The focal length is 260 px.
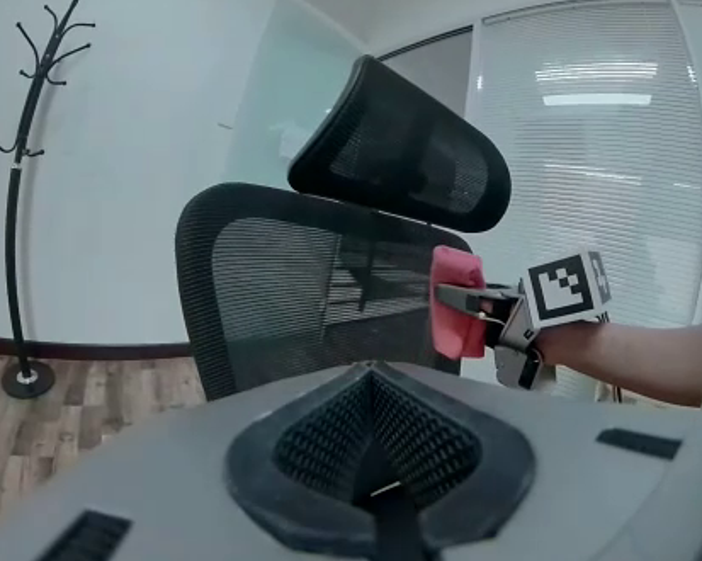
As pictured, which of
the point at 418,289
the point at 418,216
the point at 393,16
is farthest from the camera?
the point at 393,16

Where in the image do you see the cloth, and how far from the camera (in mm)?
[451,330], 328 mm

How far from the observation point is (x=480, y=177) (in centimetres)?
35.2

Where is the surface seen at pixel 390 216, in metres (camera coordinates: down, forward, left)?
(-0.104, 0.409, -0.065)

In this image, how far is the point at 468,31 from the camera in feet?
3.335

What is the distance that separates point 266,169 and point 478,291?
56.88 inches

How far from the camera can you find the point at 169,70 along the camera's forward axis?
884 millimetres

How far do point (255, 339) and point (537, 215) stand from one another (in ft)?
3.812

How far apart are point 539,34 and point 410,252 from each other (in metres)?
1.472

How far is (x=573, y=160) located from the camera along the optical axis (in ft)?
2.568

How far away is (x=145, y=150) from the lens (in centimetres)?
98.3

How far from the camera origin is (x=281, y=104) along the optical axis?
1300mm

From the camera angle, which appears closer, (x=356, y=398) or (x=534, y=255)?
(x=356, y=398)

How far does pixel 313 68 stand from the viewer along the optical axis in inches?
52.30

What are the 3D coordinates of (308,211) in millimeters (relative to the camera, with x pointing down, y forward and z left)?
(-90, 326, 57)

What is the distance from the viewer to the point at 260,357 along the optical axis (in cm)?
30.6

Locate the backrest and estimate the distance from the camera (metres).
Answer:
[276, 303], 0.313 metres

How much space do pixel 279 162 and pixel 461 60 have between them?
1294 millimetres

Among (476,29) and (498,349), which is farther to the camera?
(476,29)
